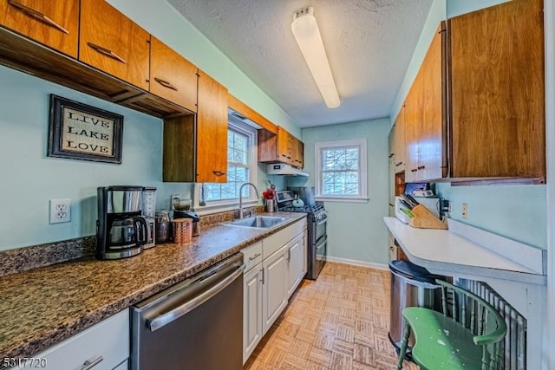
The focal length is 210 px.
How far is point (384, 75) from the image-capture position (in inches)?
89.8

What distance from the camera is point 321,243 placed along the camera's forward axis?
337 centimetres

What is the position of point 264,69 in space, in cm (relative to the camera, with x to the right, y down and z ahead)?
(-14, -118, 218)

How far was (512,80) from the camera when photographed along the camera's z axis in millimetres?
887

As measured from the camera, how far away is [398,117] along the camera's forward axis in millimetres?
2344

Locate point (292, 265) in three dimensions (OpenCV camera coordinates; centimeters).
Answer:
(17, 91, 238)

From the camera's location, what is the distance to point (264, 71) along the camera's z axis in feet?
7.25

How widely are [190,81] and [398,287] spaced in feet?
7.32

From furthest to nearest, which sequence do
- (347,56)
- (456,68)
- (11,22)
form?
1. (347,56)
2. (456,68)
3. (11,22)

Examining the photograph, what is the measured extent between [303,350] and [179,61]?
2307 millimetres

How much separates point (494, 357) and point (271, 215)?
6.92 feet

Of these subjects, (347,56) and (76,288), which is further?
(347,56)

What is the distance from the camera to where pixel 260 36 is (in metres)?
1.70

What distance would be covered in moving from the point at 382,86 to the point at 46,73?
2.84 m

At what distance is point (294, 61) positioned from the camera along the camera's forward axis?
2.02 metres

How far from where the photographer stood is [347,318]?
213 cm

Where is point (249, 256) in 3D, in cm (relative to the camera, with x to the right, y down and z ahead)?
(-20, 50, 150)

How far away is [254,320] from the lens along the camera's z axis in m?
1.58

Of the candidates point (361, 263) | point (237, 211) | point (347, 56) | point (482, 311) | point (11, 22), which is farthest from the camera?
point (361, 263)

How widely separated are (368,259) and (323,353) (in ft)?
7.31

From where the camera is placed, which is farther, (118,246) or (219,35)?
(219,35)

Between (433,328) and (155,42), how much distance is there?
224 centimetres

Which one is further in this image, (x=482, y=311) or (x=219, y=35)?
(x=219, y=35)
